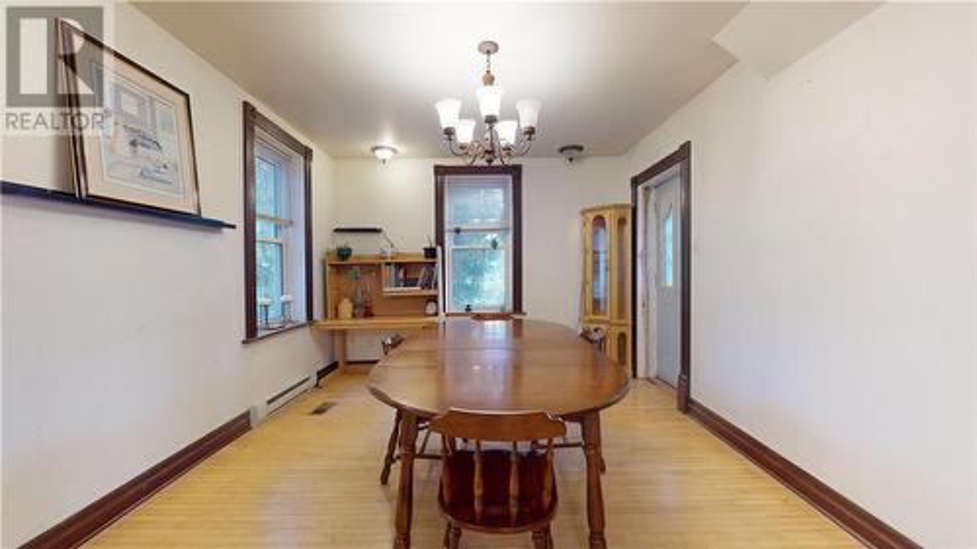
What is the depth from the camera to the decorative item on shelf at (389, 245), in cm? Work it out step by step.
Opposite edges: (382, 231), (396, 254)
Actual span across the view ≈ 31.9 cm
Span in pixels = √((396 − 382)² + (254 − 231)²) = 27 px
Focal length ≈ 410 px
Depth = focal length × actual span / span in pixels = 410 × 31.9 / 27 = 484.4 cm
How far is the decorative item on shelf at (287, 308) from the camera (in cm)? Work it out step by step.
Opposite edges: (286, 294), (286, 325)
Actual span across the view ≈ 31.2 cm
Span in pixels = 325 − 294 = 31 px
Depth = focal length × actual span / span in pixels = 410 × 31.2 / 31 = 412.6 cm
